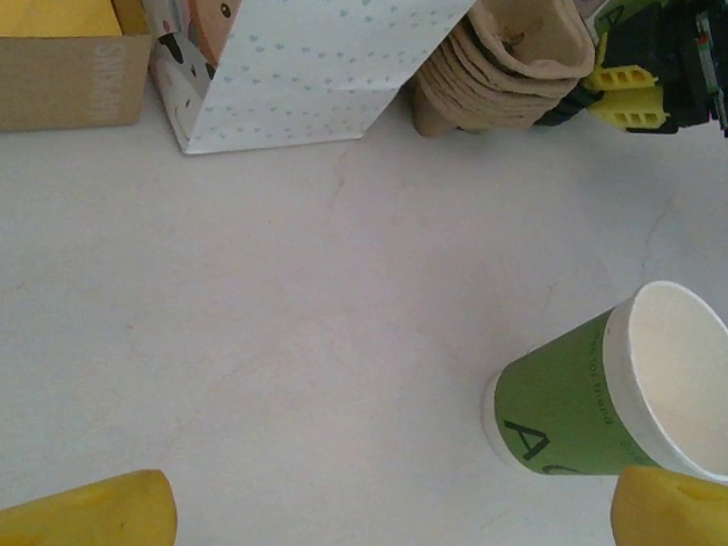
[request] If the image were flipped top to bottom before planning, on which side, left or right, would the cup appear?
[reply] right
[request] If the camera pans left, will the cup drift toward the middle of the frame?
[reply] no
